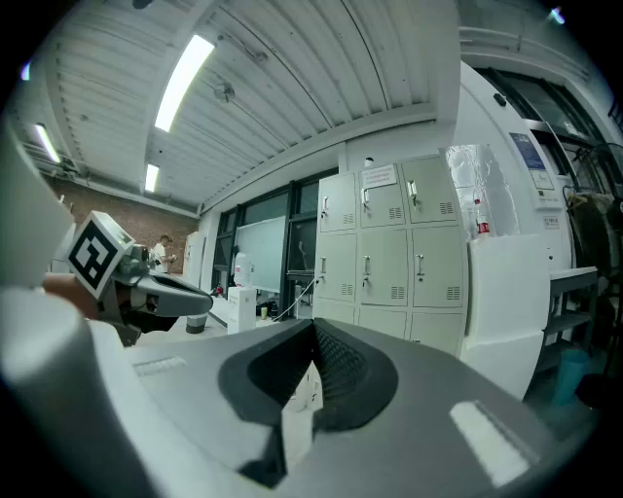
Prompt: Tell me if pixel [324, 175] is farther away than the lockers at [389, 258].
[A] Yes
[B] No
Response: [A] Yes

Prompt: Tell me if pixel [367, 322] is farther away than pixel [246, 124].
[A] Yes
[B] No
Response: [B] No

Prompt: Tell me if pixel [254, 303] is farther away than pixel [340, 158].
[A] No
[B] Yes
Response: [B] Yes

